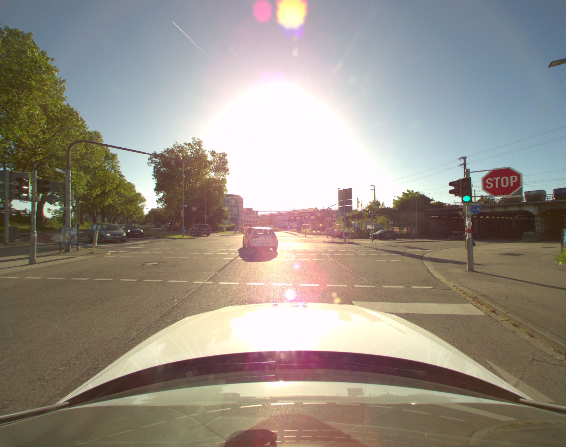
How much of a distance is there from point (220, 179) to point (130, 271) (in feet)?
146

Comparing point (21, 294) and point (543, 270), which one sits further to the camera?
point (543, 270)

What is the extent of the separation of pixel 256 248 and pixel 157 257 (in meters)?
4.88

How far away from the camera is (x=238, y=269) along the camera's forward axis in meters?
7.27

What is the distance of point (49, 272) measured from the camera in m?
6.68

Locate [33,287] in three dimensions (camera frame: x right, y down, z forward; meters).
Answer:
(-6.09, 1.56, 5.09)

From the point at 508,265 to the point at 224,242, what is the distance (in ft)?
59.7

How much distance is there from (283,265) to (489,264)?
772 cm

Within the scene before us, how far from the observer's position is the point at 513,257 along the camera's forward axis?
9502 mm

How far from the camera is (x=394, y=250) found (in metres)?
14.4

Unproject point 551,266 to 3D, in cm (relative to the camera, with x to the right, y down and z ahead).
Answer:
(886, 147, 710)

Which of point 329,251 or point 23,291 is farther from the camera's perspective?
point 329,251

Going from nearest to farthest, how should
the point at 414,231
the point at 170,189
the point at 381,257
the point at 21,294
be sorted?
the point at 21,294
the point at 381,257
the point at 414,231
the point at 170,189

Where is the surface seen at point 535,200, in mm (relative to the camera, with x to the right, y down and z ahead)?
(36131, -3104, 30806)

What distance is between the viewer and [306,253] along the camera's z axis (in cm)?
1175

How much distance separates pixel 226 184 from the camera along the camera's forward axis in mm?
53487

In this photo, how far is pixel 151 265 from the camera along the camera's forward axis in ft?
26.2

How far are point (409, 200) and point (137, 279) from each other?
5057cm

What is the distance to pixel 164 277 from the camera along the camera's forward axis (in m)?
6.10

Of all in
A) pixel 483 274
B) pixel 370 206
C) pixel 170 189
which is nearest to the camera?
pixel 483 274

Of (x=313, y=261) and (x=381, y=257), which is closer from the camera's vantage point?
(x=313, y=261)

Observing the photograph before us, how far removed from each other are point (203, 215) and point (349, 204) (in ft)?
129

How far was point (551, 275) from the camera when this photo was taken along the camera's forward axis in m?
5.93
